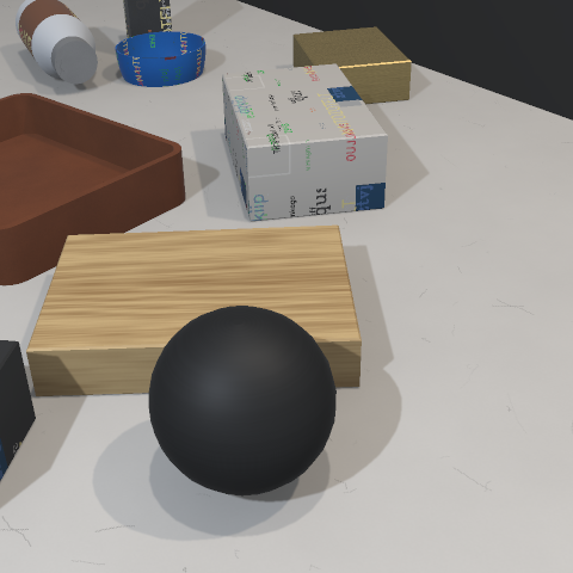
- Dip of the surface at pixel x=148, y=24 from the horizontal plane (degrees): 90
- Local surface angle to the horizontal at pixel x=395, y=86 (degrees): 90
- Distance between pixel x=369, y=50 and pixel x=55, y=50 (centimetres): 21.3
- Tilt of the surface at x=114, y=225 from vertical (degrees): 0
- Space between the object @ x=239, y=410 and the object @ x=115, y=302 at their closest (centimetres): 1.1
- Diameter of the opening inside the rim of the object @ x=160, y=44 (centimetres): 6.4
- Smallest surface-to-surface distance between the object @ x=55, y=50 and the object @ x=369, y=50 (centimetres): 13.9
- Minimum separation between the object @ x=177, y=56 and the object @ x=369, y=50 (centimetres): 6.3
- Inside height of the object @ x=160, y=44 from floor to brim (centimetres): 1.9
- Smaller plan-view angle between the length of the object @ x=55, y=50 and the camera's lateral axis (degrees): 65
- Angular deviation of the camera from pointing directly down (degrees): 58
